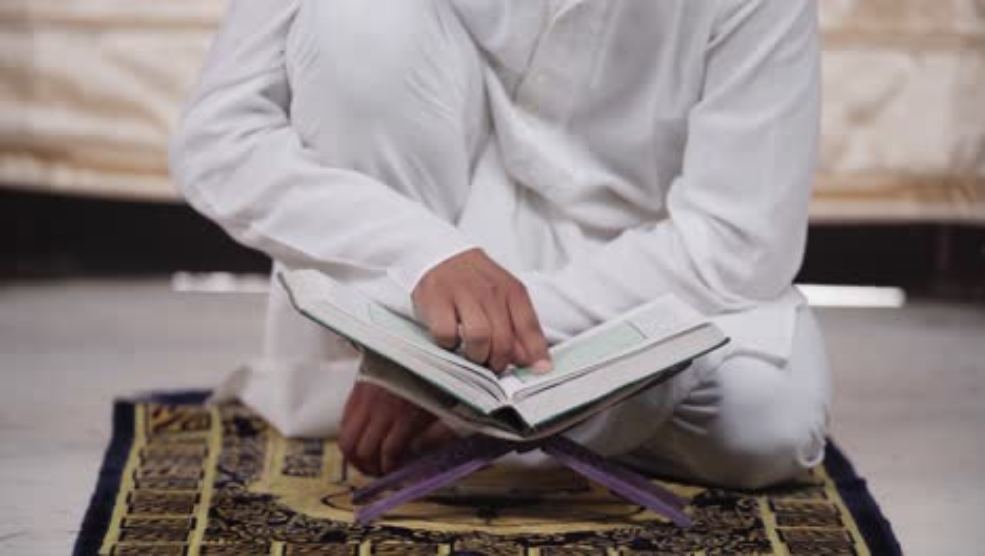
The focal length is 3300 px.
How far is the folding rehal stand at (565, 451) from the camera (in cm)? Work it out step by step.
Edge pixels: (353, 502), (685, 504)
Real span ≈ 27.8 cm
Apparent span = sqrt((685 - 353)^2 + (504 - 502)^2) = 332 px
Depth = focal length * real span / apparent span = 3300 * 27.8 / 332 = 276.3 cm
